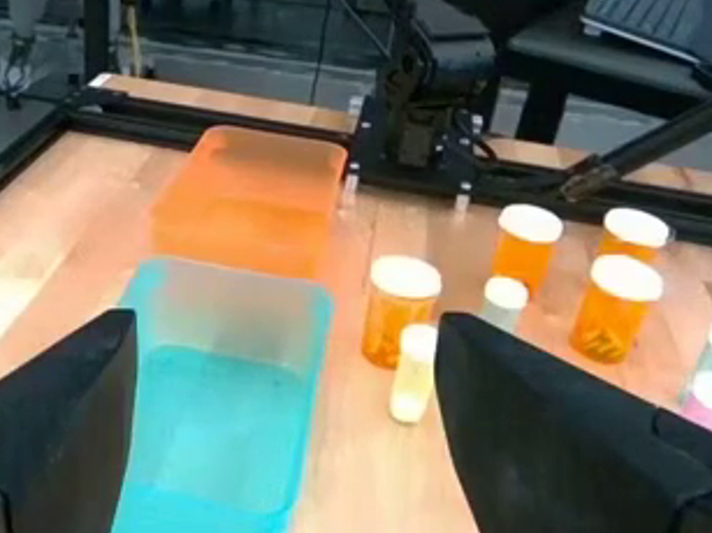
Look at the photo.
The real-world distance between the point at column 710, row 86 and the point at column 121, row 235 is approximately 30 inches.
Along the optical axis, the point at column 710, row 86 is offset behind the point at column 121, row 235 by 15 inches.
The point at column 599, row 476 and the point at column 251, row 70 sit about 132 inches from each other.
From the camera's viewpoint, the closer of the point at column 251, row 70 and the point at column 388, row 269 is the point at column 388, row 269.
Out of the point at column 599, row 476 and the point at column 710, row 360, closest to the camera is the point at column 599, row 476.
